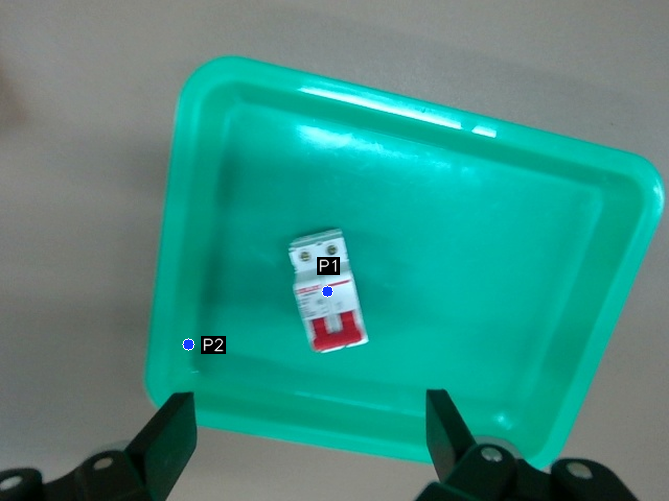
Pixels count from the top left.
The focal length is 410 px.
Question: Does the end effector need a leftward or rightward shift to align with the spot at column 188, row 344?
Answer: Left, no doubt.

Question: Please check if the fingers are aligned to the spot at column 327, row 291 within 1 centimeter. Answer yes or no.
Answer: no

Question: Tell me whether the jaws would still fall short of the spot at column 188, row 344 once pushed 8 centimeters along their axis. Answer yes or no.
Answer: yes

